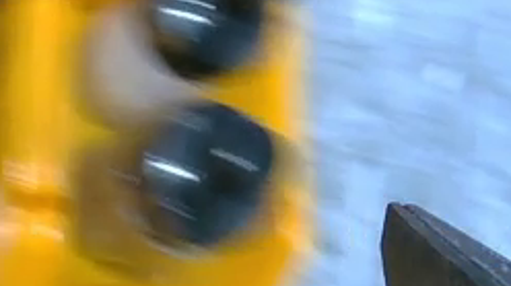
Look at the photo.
> Tell me the width of the black-capped jar seen at (x=178, y=188) in the real world. Measure in cm.
5.4
